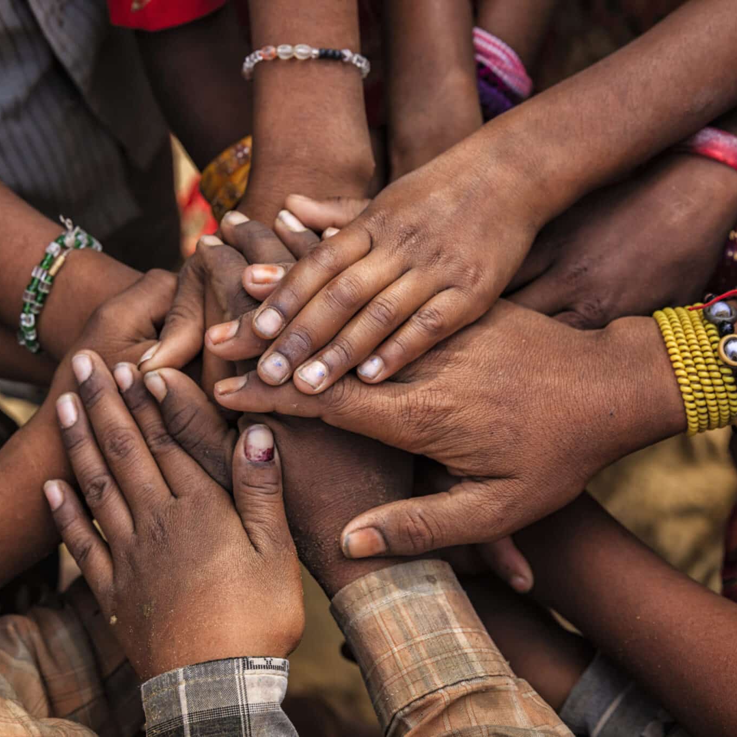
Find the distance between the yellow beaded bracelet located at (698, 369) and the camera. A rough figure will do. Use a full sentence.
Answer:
The depth of the yellow beaded bracelet located at (698, 369) is 0.39 meters.
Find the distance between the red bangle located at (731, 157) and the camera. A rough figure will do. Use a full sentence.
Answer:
The depth of the red bangle located at (731, 157) is 0.45 meters.
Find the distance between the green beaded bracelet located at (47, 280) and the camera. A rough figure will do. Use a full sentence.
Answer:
The depth of the green beaded bracelet located at (47, 280) is 0.46 meters.
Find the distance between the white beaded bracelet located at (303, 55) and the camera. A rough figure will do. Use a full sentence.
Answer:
The depth of the white beaded bracelet located at (303, 55) is 0.44 meters.
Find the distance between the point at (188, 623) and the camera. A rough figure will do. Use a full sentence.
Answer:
The depth of the point at (188, 623) is 0.36 meters.
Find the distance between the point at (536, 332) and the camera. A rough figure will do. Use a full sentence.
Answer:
The depth of the point at (536, 332) is 0.41 meters.
